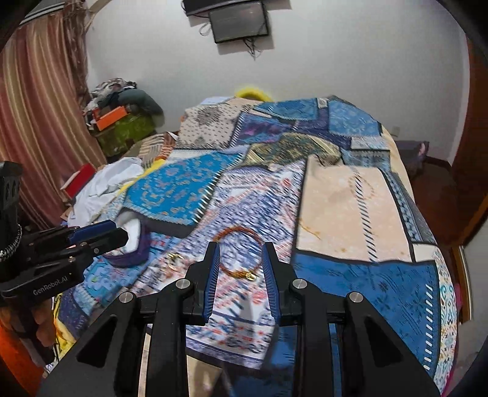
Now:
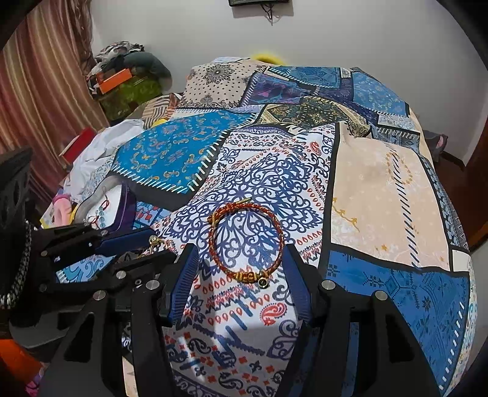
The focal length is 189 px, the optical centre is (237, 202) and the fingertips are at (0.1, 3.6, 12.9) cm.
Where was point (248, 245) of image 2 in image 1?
[240, 254]
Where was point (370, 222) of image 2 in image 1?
[332, 233]
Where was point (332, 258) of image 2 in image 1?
[298, 259]
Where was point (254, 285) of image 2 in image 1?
[245, 279]
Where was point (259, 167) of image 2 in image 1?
[245, 201]
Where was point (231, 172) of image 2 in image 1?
[225, 206]
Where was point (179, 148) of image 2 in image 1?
[182, 188]
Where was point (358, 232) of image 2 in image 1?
[321, 241]
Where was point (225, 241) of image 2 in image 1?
[224, 252]
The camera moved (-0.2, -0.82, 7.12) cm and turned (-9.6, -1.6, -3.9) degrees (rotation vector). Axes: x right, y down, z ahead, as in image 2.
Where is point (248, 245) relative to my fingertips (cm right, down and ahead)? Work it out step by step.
In image 1: (240, 254)
Lens distortion: too large to triangulate
Depth ≈ 13.5 cm
Right of the camera = (x - centre x) × depth / focal length = (248 - 237) × 13.5 / 189 = 0.8 cm
Down from the camera = (y - centre y) × depth / focal length = (245 - 202) × 13.5 / 189 = 3.1 cm
From the fingertips = (right, down, depth) - fingertips = (0.8, 3.1, 13.5) - (0.1, 3.6, 12.9) = (0.7, -0.5, 0.6) cm
Between the fingers? maybe
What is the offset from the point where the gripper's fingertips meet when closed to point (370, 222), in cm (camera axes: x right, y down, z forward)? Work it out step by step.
In image 1: (332, 233)
Lens distortion: too large to triangulate
Depth ≈ 14.3 cm
Right of the camera ≈ 12.4 cm
Down from the camera ≈ 1.9 cm
From the fingertips = (right, down, depth) - fingertips = (12.4, 1.9, 14.3) - (0.1, 3.6, 12.9) = (12.3, -1.7, 1.4) cm
Between the fingers? no
